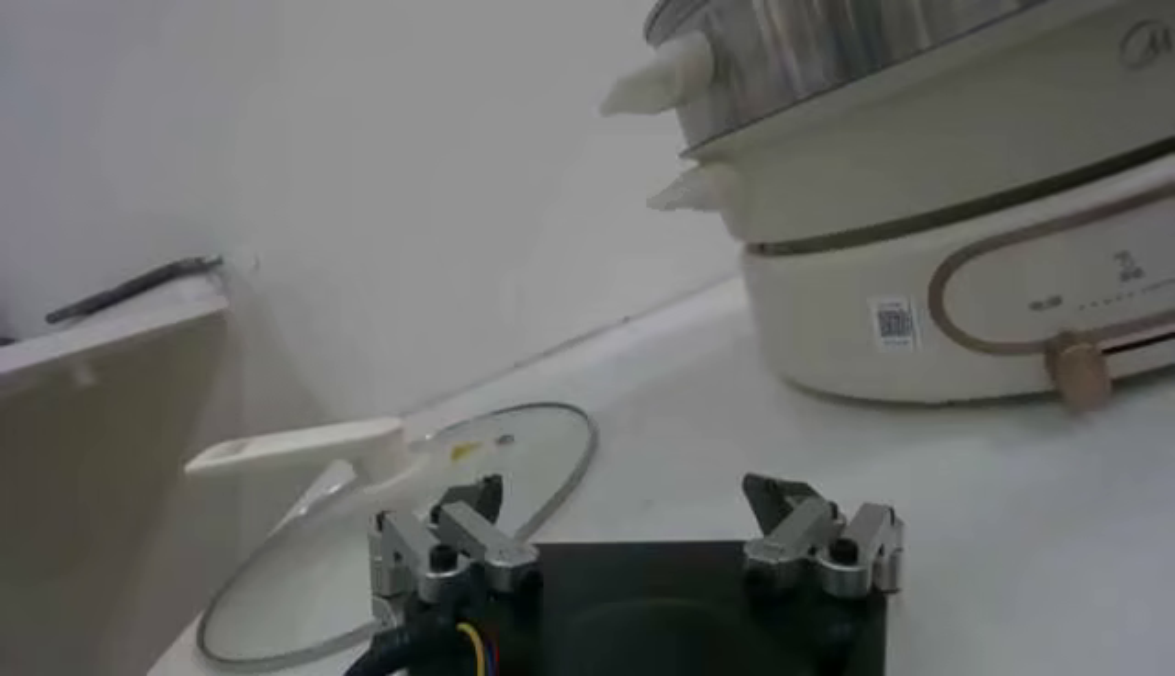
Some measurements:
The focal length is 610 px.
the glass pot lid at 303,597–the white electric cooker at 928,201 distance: 40 cm
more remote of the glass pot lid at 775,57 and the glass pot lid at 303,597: The glass pot lid at 303,597
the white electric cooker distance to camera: 24 cm
